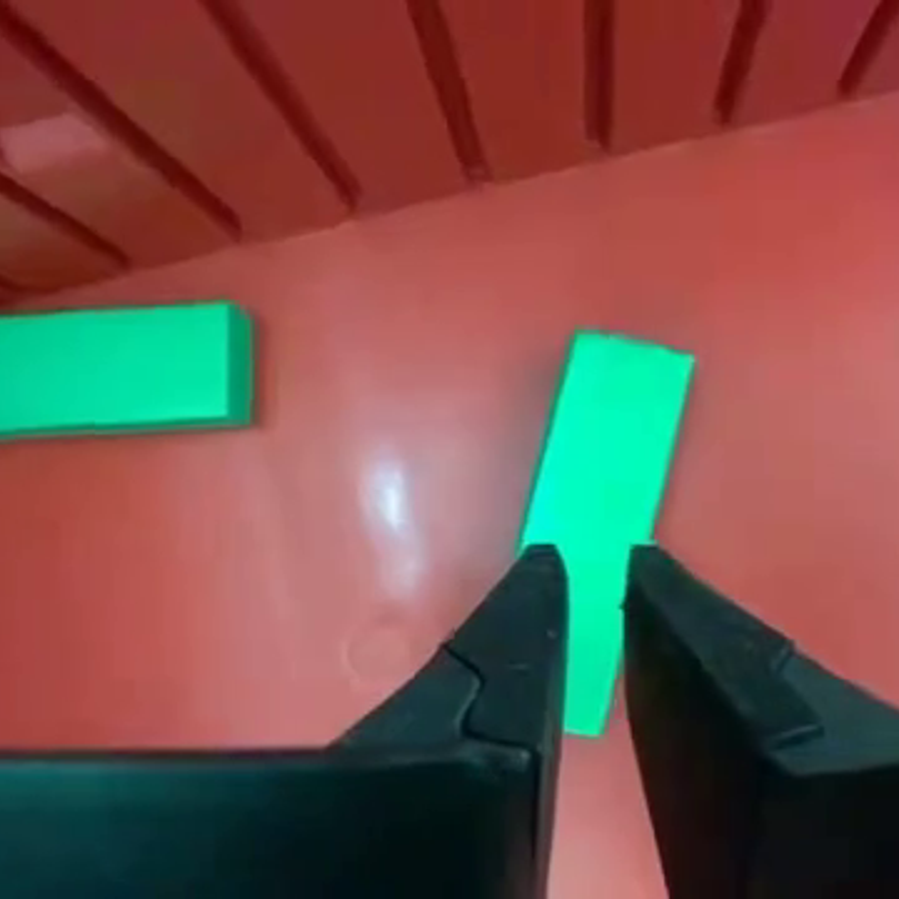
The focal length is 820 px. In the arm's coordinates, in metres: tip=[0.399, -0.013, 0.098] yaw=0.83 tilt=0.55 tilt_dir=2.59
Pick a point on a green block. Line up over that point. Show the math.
Green block: pixel (103, 370)
Going straight down, the gripper lands at: (616, 594)
Gap right in the image ≈ -0.119 m
Gap up in the image ≈ 0.052 m
Image right, in the arm's axes = (cos(yaw), sin(yaw)) = (cos(0.83), sin(0.83)) = (0.675, 0.738)
Image up, in the arm's axes = (-sin(yaw), cos(yaw)) = (-0.738, 0.675)
Move = gap right × image right + gap up × image up = -0.119 × (0.675, 0.738) + 0.052 × (-0.738, 0.675) = (-0.119, -0.053) m
Target = tip + move = (0.399, -0.013) + (-0.119, -0.053) = (0.280, -0.066) m
Length of the move = √((-0.119)² + (-0.053)²) = 0.130 m
Already lined up (within 0.02 m)? 0.130 ≥ 0.02, so no
